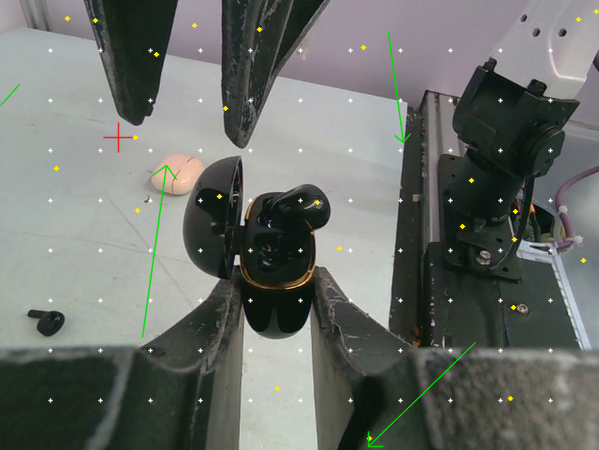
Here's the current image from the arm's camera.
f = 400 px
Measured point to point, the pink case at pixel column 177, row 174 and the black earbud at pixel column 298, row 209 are 311 millimetres apart.
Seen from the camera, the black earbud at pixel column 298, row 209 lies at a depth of 124 millimetres.
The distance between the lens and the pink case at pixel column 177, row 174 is 405 millimetres.
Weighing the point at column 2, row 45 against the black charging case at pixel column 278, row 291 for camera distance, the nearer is the black charging case at pixel column 278, row 291.
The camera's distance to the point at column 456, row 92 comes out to 669 millimetres.
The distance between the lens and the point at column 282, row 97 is 607 millimetres.
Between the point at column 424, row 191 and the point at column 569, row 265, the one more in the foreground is the point at column 569, row 265.
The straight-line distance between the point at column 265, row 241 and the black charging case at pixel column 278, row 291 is 17 millimetres.
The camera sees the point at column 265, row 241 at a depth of 121 millimetres.
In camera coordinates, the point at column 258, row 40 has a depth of 111 millimetres.
